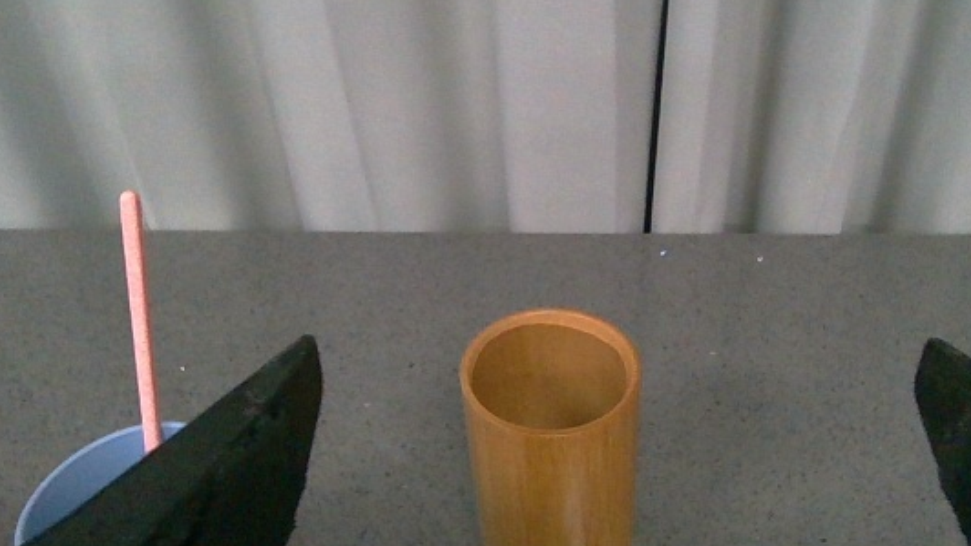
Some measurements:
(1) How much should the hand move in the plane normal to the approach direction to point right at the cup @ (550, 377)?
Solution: 6mm to the left, then 194mm down
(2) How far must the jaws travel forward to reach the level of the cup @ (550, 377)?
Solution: around 197mm
